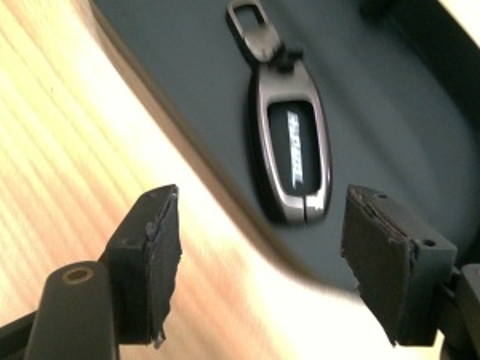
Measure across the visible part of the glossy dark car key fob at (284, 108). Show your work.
Physical size ~ 3.8 cm
Edges: (254, 114), (320, 103)
Size in pixels = sqrt((320 - 254)**2 + (114 - 103)**2) = 67 px
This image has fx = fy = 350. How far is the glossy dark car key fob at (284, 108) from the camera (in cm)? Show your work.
Depth = focal length * physical size / size in pixels = 350 * 3.8 / 67 = 19.9 cm
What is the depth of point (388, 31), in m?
0.215
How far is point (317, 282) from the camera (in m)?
0.182
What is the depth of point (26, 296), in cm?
16.6
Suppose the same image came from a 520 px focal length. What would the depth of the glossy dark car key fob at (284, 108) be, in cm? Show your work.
Depth = focal length * physical size / size in pixels = 520 * 3.8 / 67 = 29.5 cm
